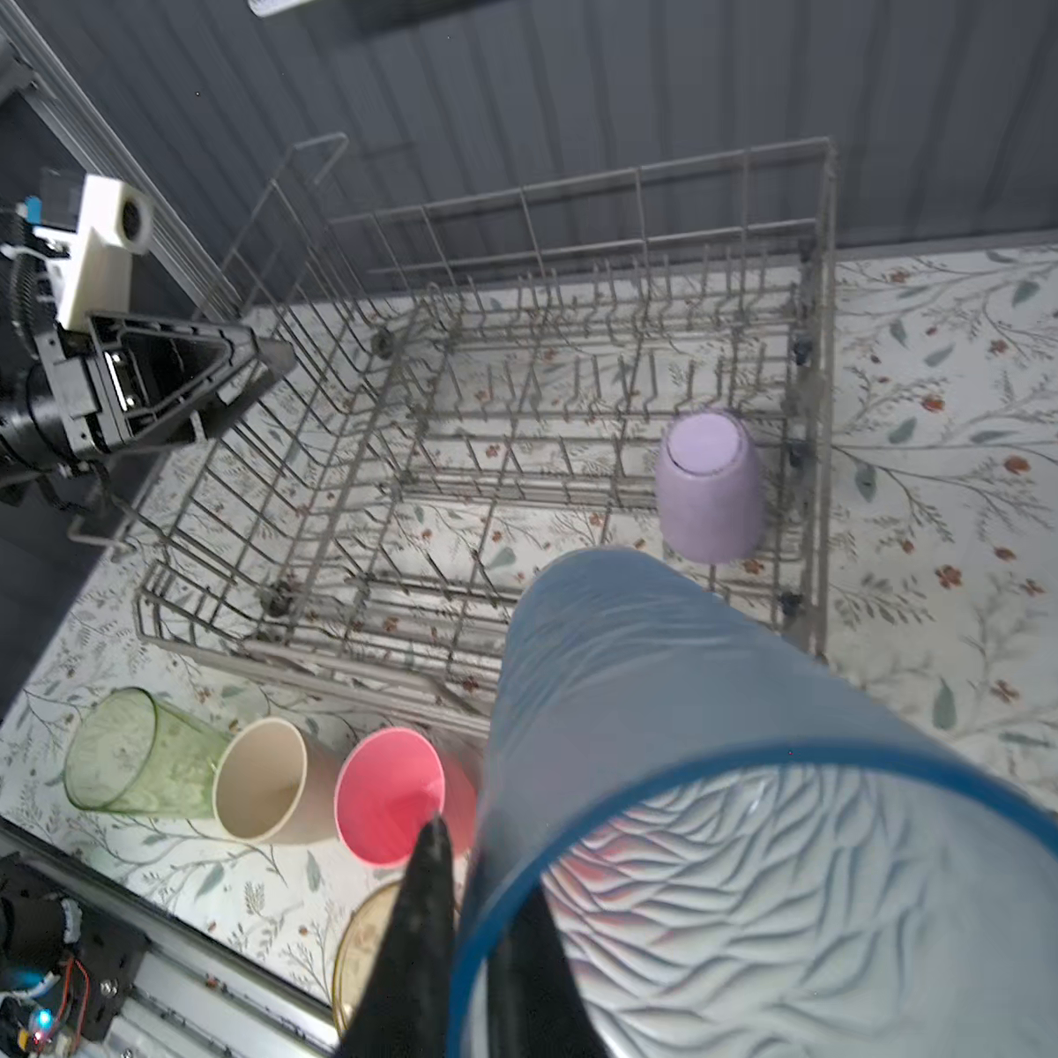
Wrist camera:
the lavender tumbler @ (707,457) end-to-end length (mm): 109
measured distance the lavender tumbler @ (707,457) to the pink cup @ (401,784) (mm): 312
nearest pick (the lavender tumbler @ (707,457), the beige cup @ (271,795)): lavender tumbler
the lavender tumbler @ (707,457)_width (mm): 66
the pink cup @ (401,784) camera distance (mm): 450
